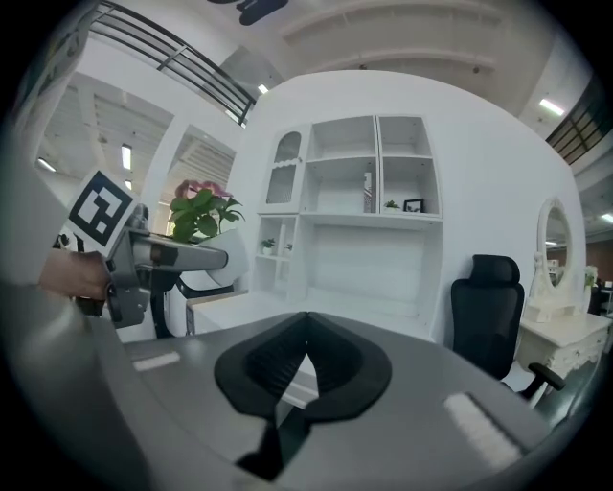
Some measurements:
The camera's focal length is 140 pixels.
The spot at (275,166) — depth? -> About 33.9in.
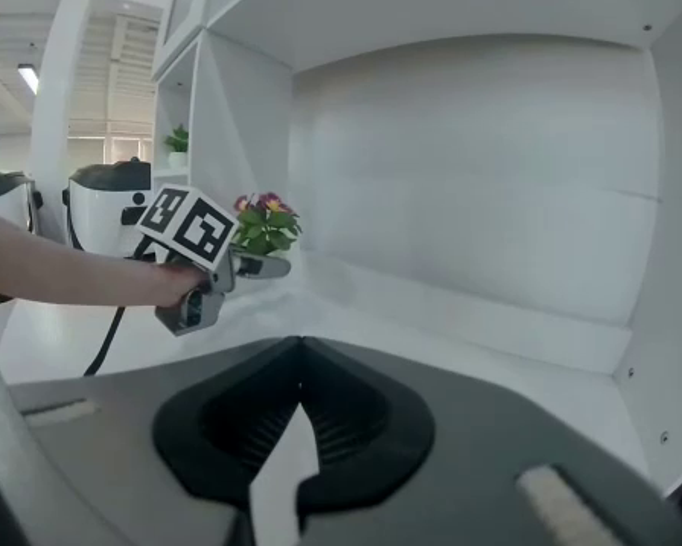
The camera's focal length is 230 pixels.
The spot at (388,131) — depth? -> About 15.4in.
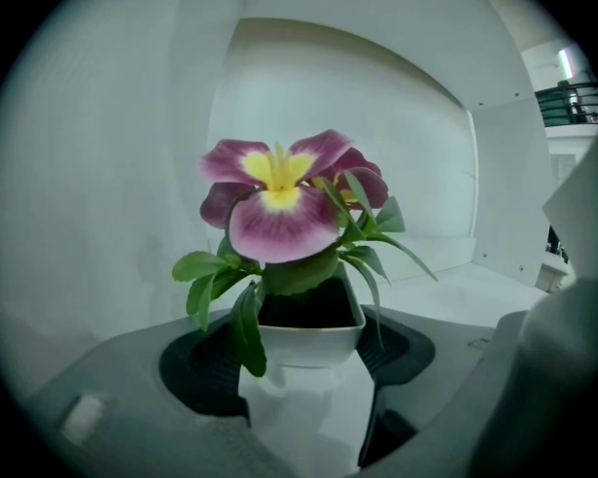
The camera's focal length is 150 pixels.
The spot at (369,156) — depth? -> About 9.3in.
